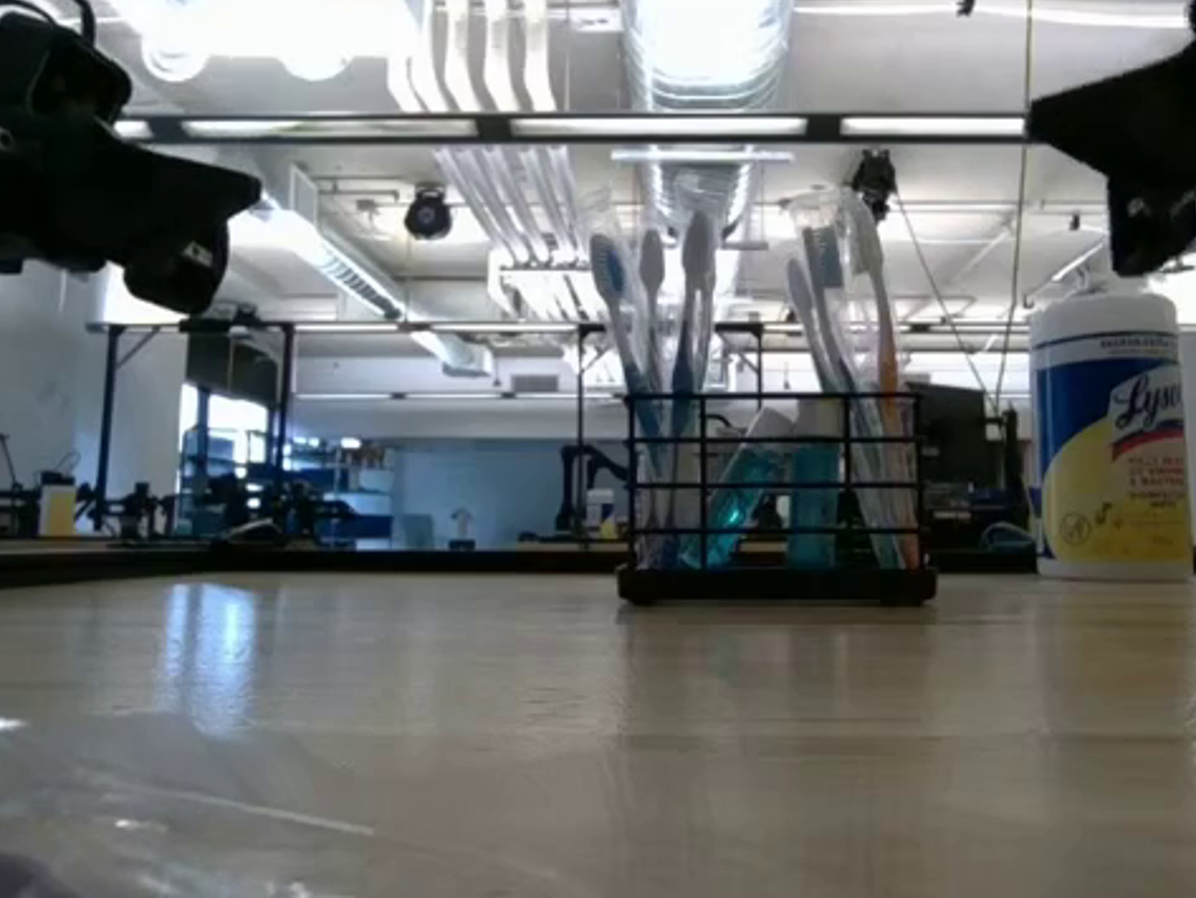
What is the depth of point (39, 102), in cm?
38.7
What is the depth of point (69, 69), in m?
0.396
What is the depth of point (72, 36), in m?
0.388
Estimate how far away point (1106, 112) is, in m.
0.338
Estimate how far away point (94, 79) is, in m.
0.409
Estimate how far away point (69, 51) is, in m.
0.393
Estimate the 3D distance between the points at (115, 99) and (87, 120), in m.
0.064
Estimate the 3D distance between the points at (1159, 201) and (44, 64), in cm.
51.0
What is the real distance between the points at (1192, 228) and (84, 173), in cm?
51.5
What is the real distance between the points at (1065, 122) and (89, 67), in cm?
45.7
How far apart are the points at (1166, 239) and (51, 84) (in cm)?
53.5
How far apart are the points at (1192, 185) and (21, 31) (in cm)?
54.7
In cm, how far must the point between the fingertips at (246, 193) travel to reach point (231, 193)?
0.7
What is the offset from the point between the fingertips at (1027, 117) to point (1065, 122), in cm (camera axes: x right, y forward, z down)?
1.1, -1.1, 0.6
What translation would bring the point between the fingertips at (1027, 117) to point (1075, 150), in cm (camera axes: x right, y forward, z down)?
2.0, -0.1, 1.5
